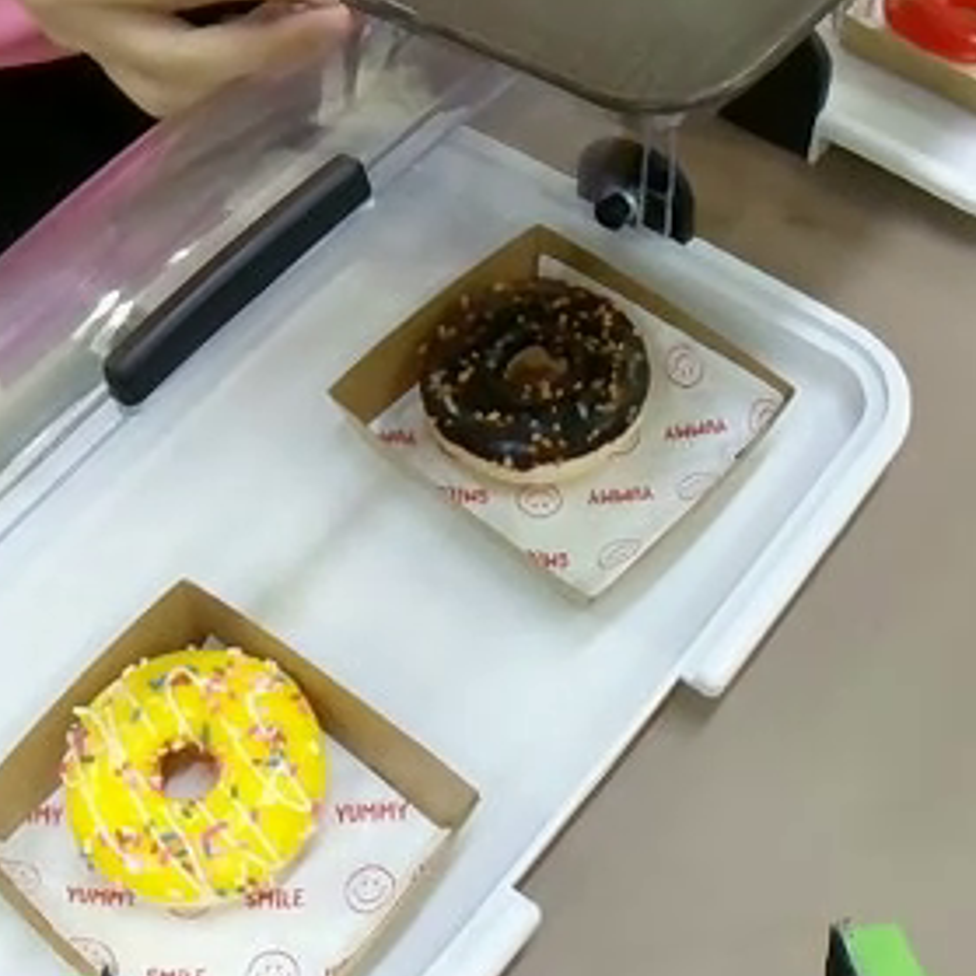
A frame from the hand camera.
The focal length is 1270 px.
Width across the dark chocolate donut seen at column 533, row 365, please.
About 93 mm.
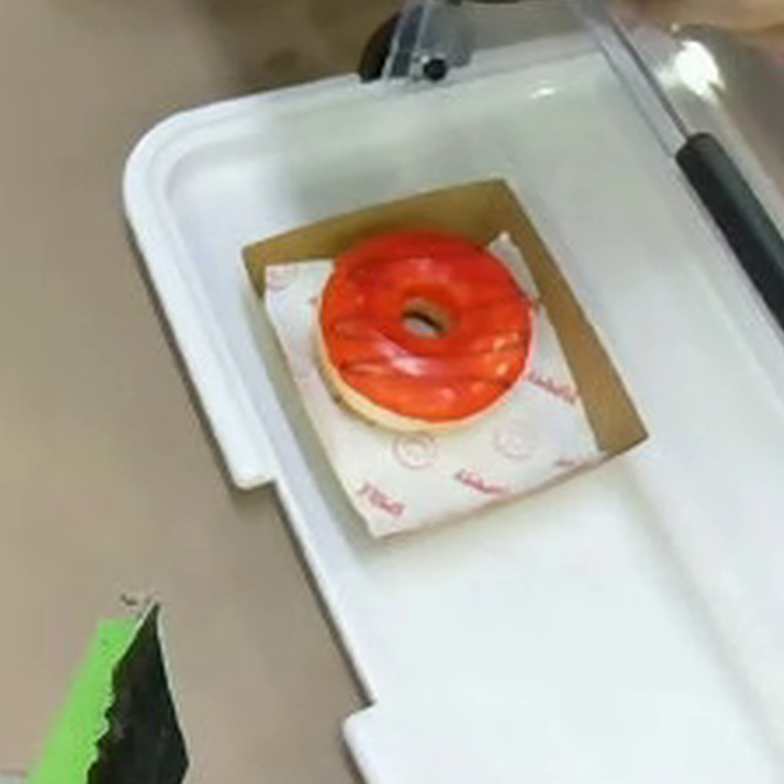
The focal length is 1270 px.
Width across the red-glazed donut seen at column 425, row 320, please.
About 88 mm.
